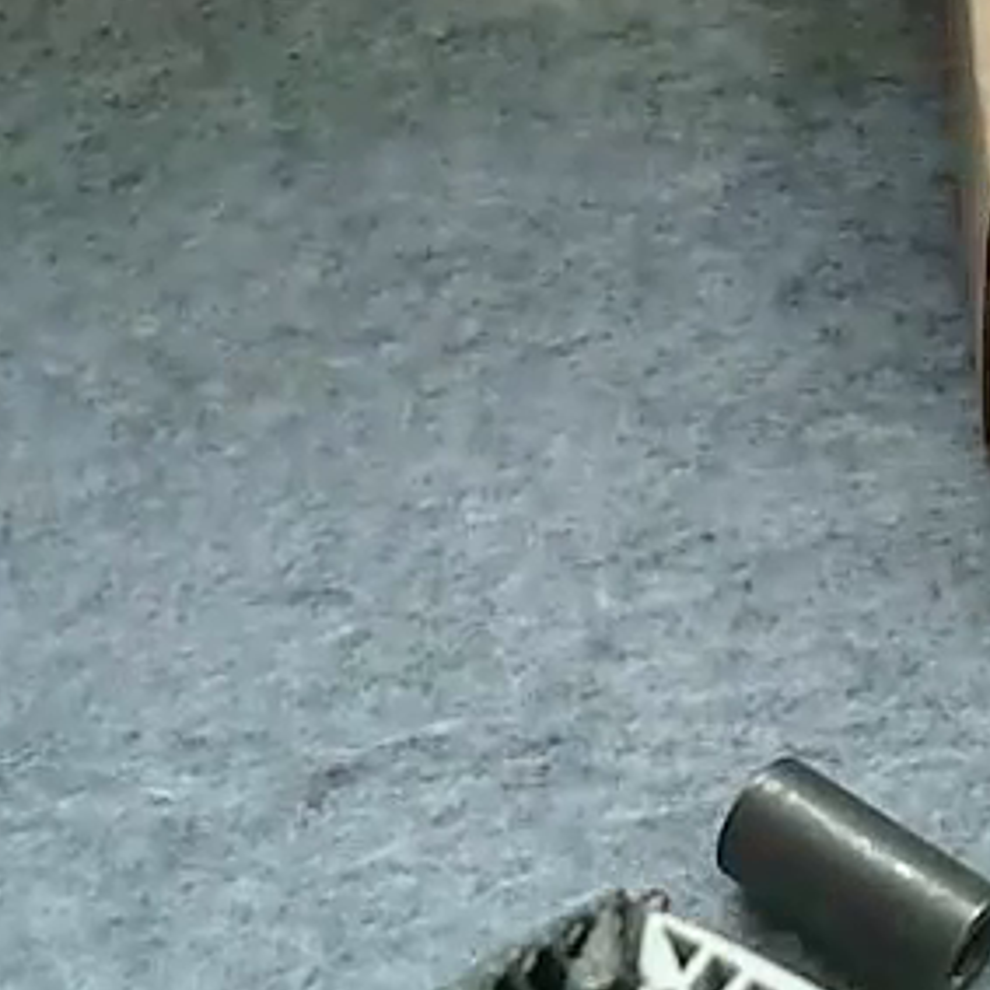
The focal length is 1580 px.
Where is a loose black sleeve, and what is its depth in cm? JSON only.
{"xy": [865, 886], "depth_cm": 19.2}
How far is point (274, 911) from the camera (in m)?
0.217
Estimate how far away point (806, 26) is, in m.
0.314
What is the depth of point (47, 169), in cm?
31.8
